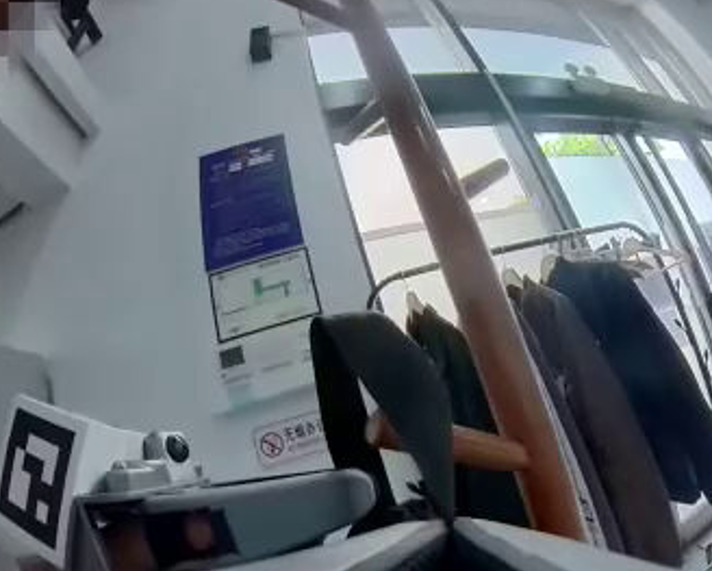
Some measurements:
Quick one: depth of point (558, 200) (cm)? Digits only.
136.6

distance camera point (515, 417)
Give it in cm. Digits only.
14.9

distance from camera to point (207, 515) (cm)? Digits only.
11.9

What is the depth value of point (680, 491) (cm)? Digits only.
40.6

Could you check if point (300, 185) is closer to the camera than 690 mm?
Nope.

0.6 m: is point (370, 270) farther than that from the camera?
Yep.

